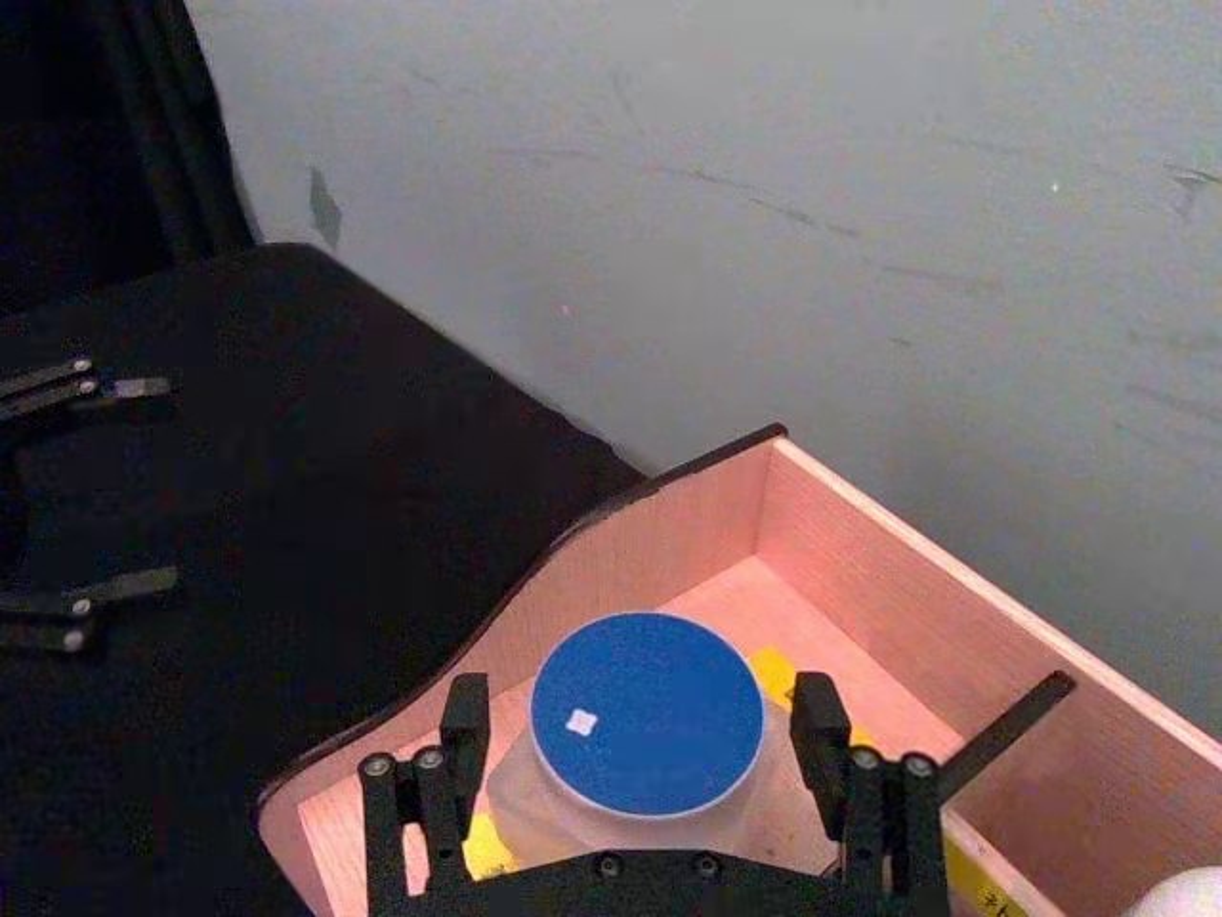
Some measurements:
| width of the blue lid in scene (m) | 0.044 |
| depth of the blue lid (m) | 0.144 |
